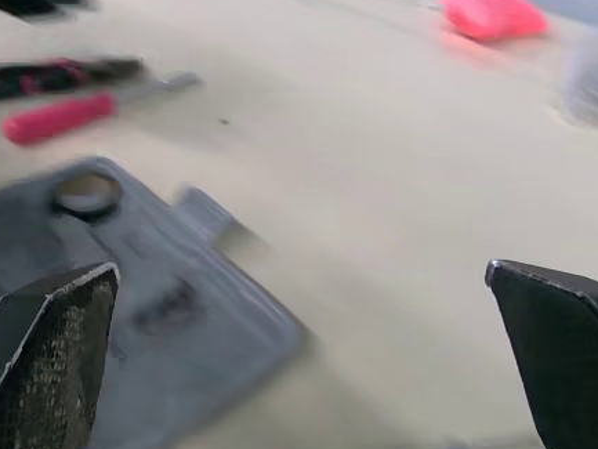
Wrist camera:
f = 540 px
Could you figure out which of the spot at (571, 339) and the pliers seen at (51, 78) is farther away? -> the pliers seen at (51, 78)
